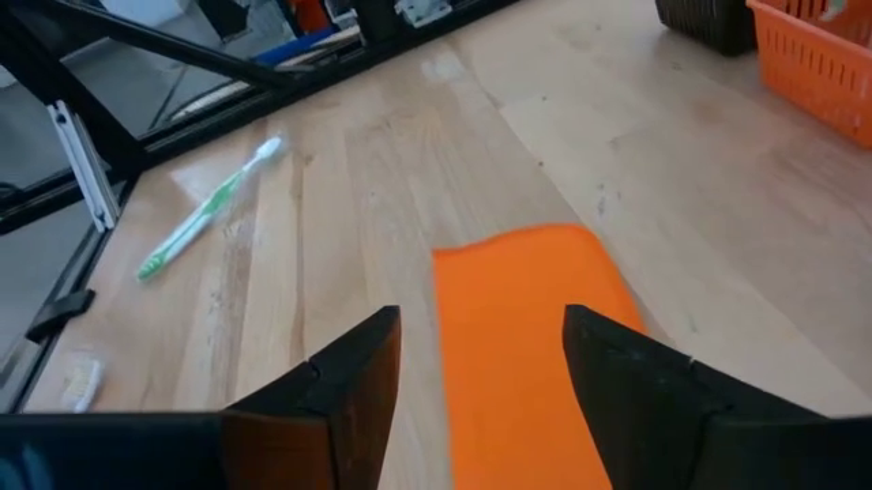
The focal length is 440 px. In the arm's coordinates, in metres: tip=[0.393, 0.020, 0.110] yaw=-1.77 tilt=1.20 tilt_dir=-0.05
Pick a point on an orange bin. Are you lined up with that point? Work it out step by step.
Orange bin: at (815, 55)
Going straight down, the gripper lands at: (557, 471)
Error right in the picture ≈ 0.177 m
Error up in the picture ≈ 0.170 m
Picture right, in the arm's axes = (cos(yaw), sin(yaw)) = (cos(-1.77), sin(-1.77)) = (-0.198, -0.980)
Picture up, in the arm's axes = (-sin(yaw), cos(yaw)) = (0.980, -0.198)
Move = error right × picture right + error up × picture up = 0.177 × (-0.198, -0.980) + 0.170 × (0.980, -0.198) = (0.132, -0.207) m
Goal = tip + move = (0.393, 0.020) + (0.132, -0.207) = (0.525, -0.187) m
Length of the move = √(0.132² + (-0.207)²) = 0.246 m
Lined up (within 0.02 m)? 0.246 ≥ 0.02, so no
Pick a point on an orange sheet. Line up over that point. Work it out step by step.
Orange sheet: at (510, 279)
Going straight down, the gripper lands at: (557, 471)
Error right in the picture ≈ -0.006 m
Error up in the picture ≈ 0.103 m
Picture right, in the arm's axes = (cos(yaw), sin(yaw)) = (cos(-1.77), sin(-1.77)) = (-0.198, -0.980)
Picture up, in the arm's axes = (-sin(yaw), cos(yaw)) = (0.980, -0.198)
Move = error right × picture right + error up × picture up = -0.006 × (-0.198, -0.980) + 0.103 × (0.980, -0.198) = (0.102, -0.015) m
Goal = tip + move = (0.393, 0.020) + (0.102, -0.015) = (0.495, 0.005) m
Length of the move = √(0.102² + (-0.015)²) = 0.103 m
Lined up to begin with (within 0.02 m)? 0.103 ≥ 0.02, so no
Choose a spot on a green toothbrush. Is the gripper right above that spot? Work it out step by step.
Green toothbrush: at (192, 226)
Going straight down, the gripper lands at: (557, 471)
Error right in the picture ≈ -0.286 m
Error up in the picture ≈ 0.241 m
Picture right, in the arm's axes = (cos(yaw), sin(yaw)) = (cos(-1.77), sin(-1.77)) = (-0.198, -0.980)
Picture up, in the arm's axes = (-sin(yaw), cos(yaw)) = (0.980, -0.198)
Move = error right × picture right + error up × picture up = -0.286 × (-0.198, -0.980) + 0.241 × (0.980, -0.198) = (0.293, 0.233) m
Goal = tip + move = (0.393, 0.020) + (0.293, 0.233) = (0.686, 0.253) m
Length of the move = √(0.293² + 0.233²) = 0.374 m
Lined up (within 0.02 m)? 0.374 ≥ 0.02, so no
